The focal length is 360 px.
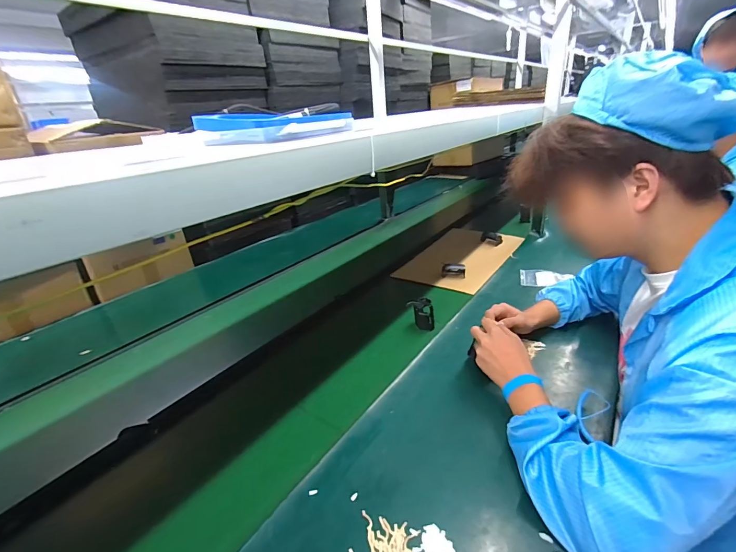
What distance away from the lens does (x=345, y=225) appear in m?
1.75

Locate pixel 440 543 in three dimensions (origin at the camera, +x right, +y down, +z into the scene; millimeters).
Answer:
(90, 335, 448)

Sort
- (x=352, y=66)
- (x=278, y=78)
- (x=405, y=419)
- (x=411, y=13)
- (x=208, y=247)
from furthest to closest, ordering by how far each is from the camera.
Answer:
1. (x=411, y=13)
2. (x=352, y=66)
3. (x=278, y=78)
4. (x=208, y=247)
5. (x=405, y=419)

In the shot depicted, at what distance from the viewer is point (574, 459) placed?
454 millimetres

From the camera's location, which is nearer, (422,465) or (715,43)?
(422,465)

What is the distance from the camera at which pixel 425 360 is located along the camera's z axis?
0.73 metres

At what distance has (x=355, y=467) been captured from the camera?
1.782 feet

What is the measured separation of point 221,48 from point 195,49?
0.11 m

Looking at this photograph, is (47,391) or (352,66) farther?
(352,66)

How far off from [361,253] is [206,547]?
1.12 metres

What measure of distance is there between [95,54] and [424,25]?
1777 mm

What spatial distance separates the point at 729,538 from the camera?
0.48 meters

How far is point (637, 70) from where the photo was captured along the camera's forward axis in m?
0.47

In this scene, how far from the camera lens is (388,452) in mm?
563

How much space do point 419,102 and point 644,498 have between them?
239.3cm

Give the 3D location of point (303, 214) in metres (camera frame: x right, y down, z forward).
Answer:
(-0.326, -0.308, 1.825)

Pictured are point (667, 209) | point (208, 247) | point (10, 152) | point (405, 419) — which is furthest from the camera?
point (208, 247)

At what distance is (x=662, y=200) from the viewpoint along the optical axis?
484 millimetres

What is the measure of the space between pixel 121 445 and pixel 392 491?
480 mm

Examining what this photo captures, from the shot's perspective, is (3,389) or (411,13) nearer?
(3,389)

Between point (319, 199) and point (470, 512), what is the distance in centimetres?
160.9

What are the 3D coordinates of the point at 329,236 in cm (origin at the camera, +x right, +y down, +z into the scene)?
(-17.9, -18.2, 167.8)

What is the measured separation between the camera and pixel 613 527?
1.270ft
